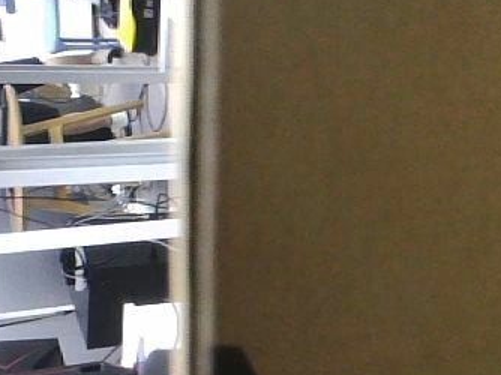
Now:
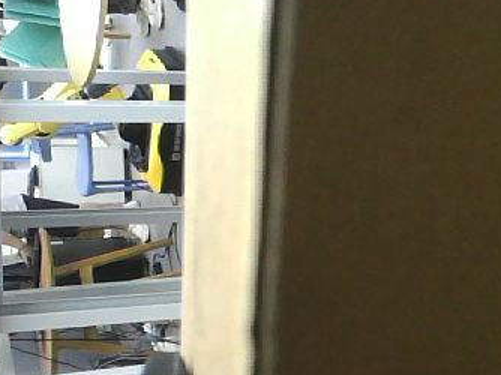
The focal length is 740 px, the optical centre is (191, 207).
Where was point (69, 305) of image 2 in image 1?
[39, 163]
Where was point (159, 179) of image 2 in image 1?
[131, 37]
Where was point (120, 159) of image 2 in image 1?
[88, 15]
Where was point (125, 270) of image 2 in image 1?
[95, 131]
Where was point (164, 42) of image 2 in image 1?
out of view
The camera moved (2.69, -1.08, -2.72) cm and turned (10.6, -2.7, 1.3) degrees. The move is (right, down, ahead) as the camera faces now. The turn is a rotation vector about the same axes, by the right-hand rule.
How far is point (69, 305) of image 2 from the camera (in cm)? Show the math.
In image 1: (39, 163)
Lens distortion: small
Corrected for the turn = (39, 163) rotated by (-10.6, 2.7, -1.3) degrees = (75, 303)
Parallax in x = 75 - 69 = 6 px, too small to triangulate
Depth: about 222.0 cm
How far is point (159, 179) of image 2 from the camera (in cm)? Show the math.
In image 1: (131, 37)
Lens distortion: small
Corrected for the turn = (131, 37) rotated by (-10.6, 2.7, -1.3) degrees = (165, 178)
Parallax in x = 165 - 159 = 6 px, too small to triangulate
Depth: about 367.9 cm
